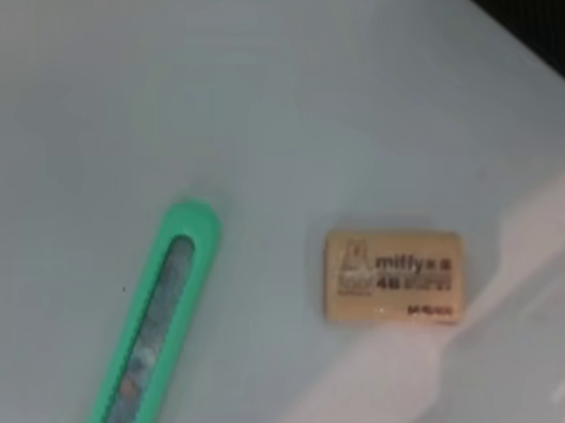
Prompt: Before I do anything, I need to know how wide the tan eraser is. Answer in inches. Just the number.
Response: 0.8

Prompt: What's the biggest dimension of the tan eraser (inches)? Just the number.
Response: 1.3

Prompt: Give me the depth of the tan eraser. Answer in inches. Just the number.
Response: 8.4

